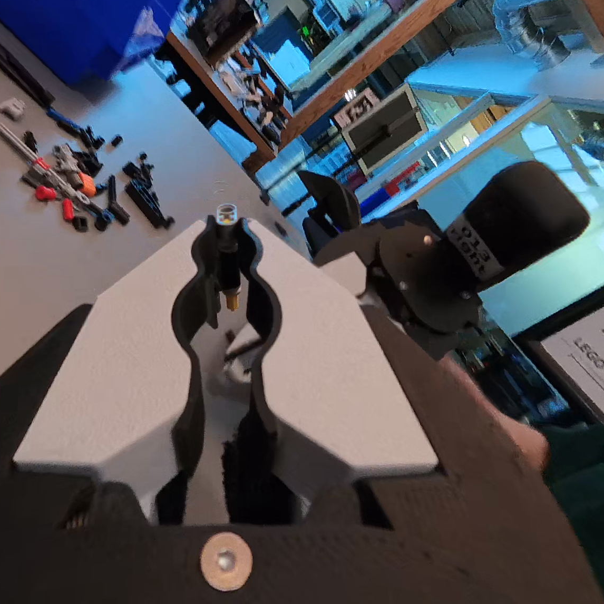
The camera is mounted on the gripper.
the spot at pixel <301, 428> distance to camera (centimeters)	7.1
depth at the spot at pixel <336, 319> (centimeters)	9.4
lens-to-spot at pixel <396, 310> distance (centimeters)	27.5
farther target (the spot at pixel <247, 516>, the spot at pixel <52, 435>)	spot at pixel <247, 516>
the spot at pixel <215, 325> or the spot at pixel <403, 216> in front	spot at pixel <215, 325>
3D dist the spot at pixel <301, 428> to the spot at pixel <336, 319> (centimeters)	2.9
